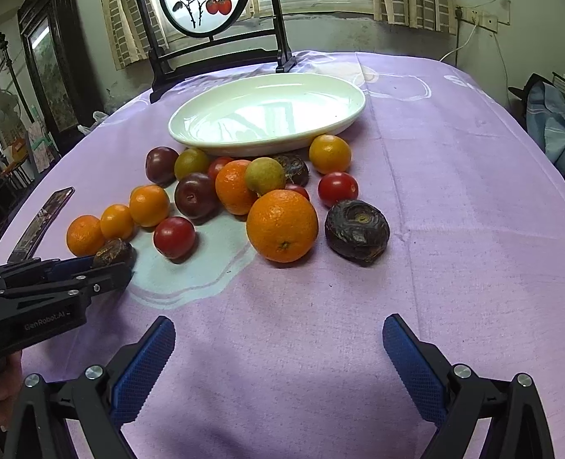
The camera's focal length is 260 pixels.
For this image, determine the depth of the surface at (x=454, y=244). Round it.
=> approx. 16 cm
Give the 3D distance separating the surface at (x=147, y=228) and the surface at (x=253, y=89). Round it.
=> approx. 30 cm
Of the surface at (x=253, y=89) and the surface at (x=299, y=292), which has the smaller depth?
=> the surface at (x=299, y=292)
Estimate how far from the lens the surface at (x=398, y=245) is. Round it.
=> approx. 17 cm
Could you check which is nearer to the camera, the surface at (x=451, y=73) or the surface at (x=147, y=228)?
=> the surface at (x=147, y=228)
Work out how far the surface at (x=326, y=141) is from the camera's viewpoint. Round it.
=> approx. 21 cm
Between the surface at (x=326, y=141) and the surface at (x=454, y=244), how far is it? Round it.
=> approx. 13 cm
